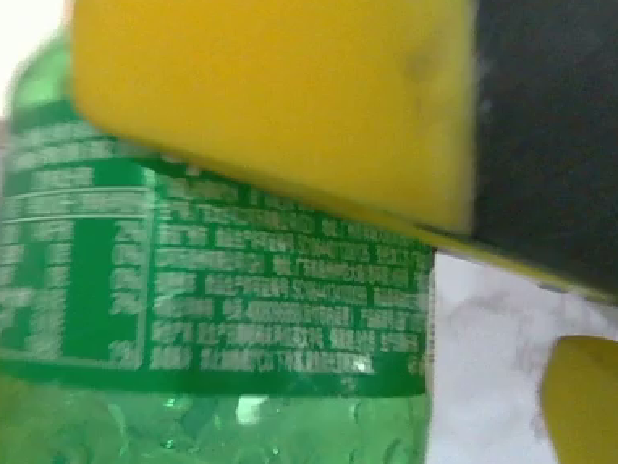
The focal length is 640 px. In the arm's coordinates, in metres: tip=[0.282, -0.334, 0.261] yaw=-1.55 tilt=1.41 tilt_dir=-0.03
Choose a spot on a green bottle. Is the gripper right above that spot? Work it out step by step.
Green bottle: pixel (193, 429)
Spot straight below the gripper: (229, 365)
Error right in the image ≈ -0.010 m
Error up in the image ≈ -0.022 m
Image right, in the arm's axes = (cos(yaw), sin(yaw)) = (cos(-1.55), sin(-1.55)) = (0.021, -1.000)
Image up, in the arm's axes = (-sin(yaw), cos(yaw)) = (1.000, 0.021)
Move = error right × image right + error up × image up = -0.010 × (0.021, -1.000) + (-0.022) × (1.000, 0.021) = (-0.022, 0.010) m
New position = tip + move = (0.282, -0.334) + (-0.022, 0.010) = (0.260, -0.324) m
Distance to move = √((-0.022)² + 0.010²) = 0.024 m
Lined up (within 0.02 m)? 0.024 ≥ 0.02, so no
